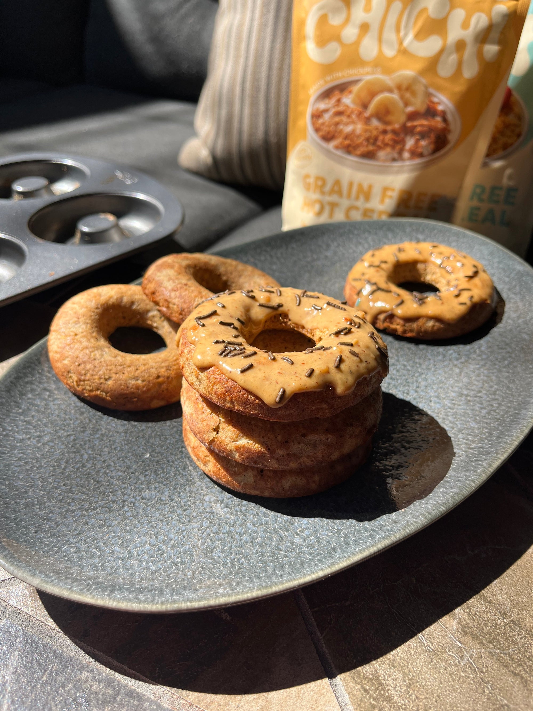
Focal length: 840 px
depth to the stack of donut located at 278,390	30.3cm
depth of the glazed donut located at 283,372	30.9cm
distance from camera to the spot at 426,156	45.3cm
